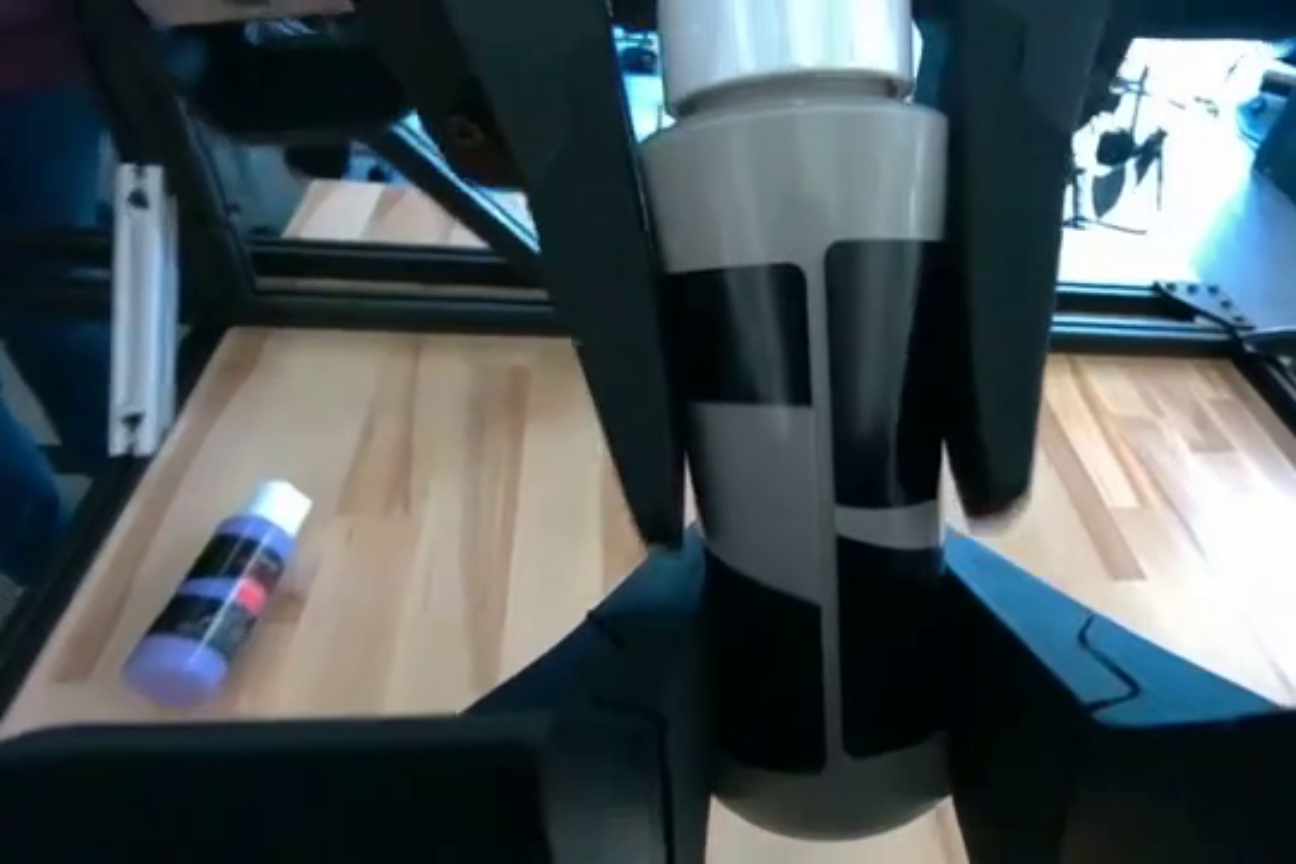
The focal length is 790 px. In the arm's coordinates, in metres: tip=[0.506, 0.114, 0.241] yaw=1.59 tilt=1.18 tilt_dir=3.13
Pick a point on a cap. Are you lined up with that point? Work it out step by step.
Cap: at (788, 44)
Spot straight below the gripper: (835, 558)
Error right in the image ≈ -0.013 m
Error up in the image ≈ 0.009 m
Image right, in the arm's axes = (cos(yaw), sin(yaw)) = (cos(1.59), sin(1.59)) = (-0.019, 1.000)
Image up, in the arm's axes = (-sin(yaw), cos(yaw)) = (-1.000, -0.019)
Move = error right × image right + error up × image up = -0.013 × (-0.019, 1.000) + 0.009 × (-1.000, -0.019) = (-0.009, -0.013) m
New position = tip + move = (0.506, 0.114) + (-0.009, -0.013) = (0.497, 0.101) m
Distance to move = √((-0.009)² + (-0.013)²) = 0.016 m
Lined up (within 0.02 m)? 0.016 < 0.02, so yes
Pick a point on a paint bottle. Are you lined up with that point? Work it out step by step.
Paint bottle: at (800, 433)
Spot straight below the gripper: (835, 558)
Error right in the image ≈ -0.009 m
Error up in the image ≈ -0.012 m (measured in the arm's xy plane; from this camera angle, the point appears above the landing spot)
Image right, in the arm's axes = (cos(yaw), sin(yaw)) = (cos(1.59), sin(1.59)) = (-0.019, 1.000)
Image up, in the arm's axes = (-sin(yaw), cos(yaw)) = (-1.000, -0.019)
Move = error right × image right + error up × image up = -0.009 × (-0.019, 1.000) + (-0.012) × (-1.000, -0.019) = (0.012, -0.009) m
New position = tip + move = (0.506, 0.114) + (0.012, -0.009) = (0.518, 0.105) m
Distance to move = √(0.012² + (-0.009)²) = 0.015 m
Lined up (within 0.02 m)? 0.015 < 0.02, so yes
